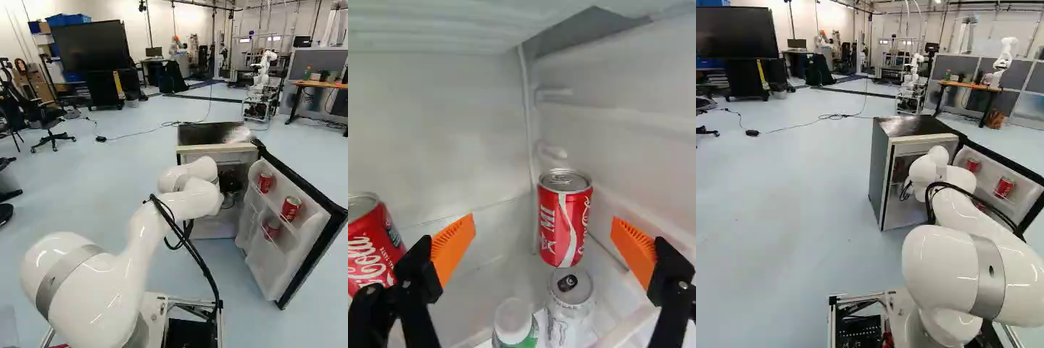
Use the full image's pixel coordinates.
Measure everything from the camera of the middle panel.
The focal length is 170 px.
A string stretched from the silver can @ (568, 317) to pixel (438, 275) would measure 14.4 centimeters.
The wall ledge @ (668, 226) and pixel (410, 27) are 25.3 centimeters apart.
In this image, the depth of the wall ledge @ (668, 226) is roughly 12.9 centimeters.
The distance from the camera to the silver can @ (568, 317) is 17.2 centimeters.
